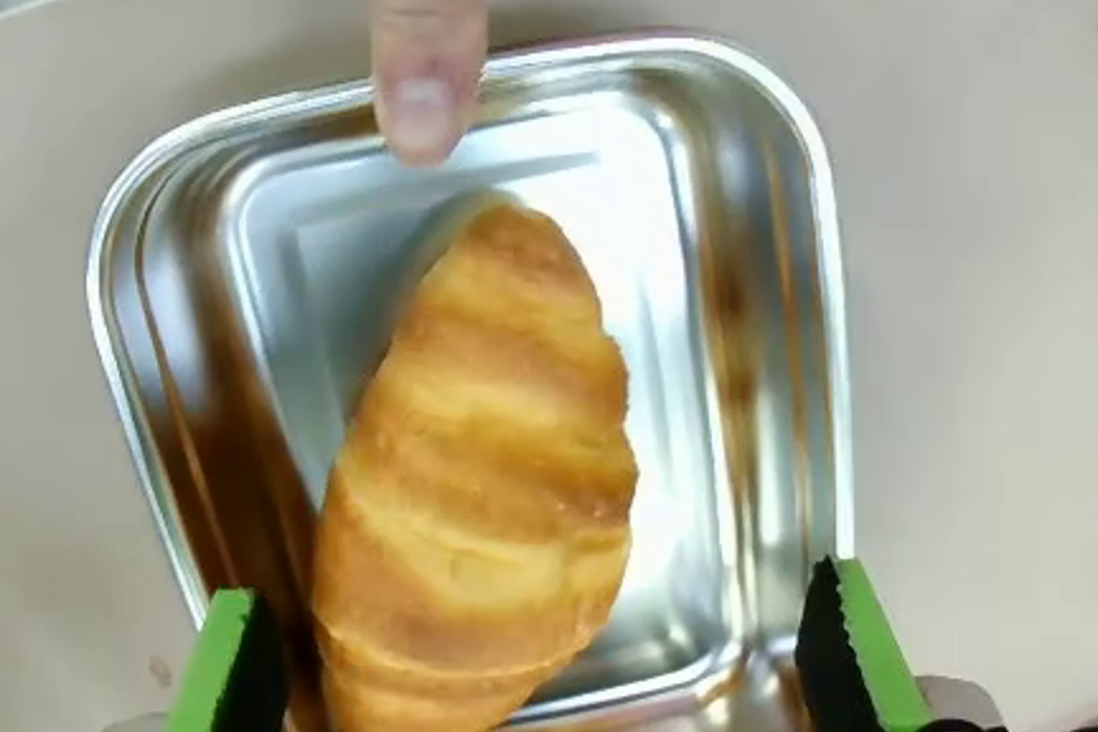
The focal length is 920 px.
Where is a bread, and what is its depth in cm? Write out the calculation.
Position in the image: (471, 481)
Endpoints: (338, 457), (627, 563)
Size in pixels = sqrt((627 - 338)**2 + (563 - 457)**2) = 308 px
Real size ~ 6.3 cm
Depth = focal length * real size / size in pixels = 920 * 6.3 / 308 = 18.8 cm
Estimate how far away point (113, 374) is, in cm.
15.0
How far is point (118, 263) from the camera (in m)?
0.148
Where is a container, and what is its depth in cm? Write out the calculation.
Position in the image: (763, 189)
Endpoints: (161, 540), (849, 414)
Size in pixels = sqrt((849 - 161)**2 + (540 - 414)**2) = 699 px
Real size ~ 12.9 cm
Depth = focal length * real size / size in pixels = 920 * 12.9 / 699 = 17.0 cm
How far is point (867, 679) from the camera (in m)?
0.105
